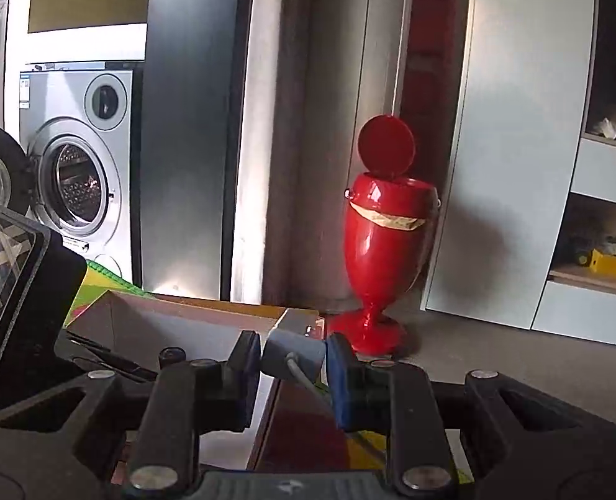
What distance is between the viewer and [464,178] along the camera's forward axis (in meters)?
1.56

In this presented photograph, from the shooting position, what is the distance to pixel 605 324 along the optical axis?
5.080ft

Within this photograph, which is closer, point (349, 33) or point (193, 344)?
point (193, 344)

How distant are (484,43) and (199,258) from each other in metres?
1.20

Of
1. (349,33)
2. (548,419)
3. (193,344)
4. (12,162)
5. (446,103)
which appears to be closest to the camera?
(548,419)

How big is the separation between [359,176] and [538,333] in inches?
38.75

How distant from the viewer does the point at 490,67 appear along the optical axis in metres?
1.41

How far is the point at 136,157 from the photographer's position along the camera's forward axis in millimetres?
1399

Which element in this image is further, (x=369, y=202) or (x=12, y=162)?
(x=12, y=162)

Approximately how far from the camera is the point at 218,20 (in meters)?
1.18

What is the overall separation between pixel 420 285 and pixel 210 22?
4.035ft

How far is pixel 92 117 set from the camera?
1382mm

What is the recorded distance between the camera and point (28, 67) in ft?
4.69

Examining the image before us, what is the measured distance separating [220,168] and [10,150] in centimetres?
87.6

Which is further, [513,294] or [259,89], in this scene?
[513,294]

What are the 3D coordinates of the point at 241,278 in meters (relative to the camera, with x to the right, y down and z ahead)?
(-0.206, 0.090, 1.426)

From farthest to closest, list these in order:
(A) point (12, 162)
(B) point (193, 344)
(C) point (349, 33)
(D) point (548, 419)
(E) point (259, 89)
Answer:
(A) point (12, 162) > (C) point (349, 33) > (E) point (259, 89) > (B) point (193, 344) > (D) point (548, 419)

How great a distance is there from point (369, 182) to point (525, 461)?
1238mm

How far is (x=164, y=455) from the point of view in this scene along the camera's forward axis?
62 millimetres

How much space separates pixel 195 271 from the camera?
147.8 centimetres

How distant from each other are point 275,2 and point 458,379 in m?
1.23

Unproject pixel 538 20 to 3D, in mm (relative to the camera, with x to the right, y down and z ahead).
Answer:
(788, -765, 1288)

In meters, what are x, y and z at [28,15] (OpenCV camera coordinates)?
(-1.090, -0.914, 1.396)
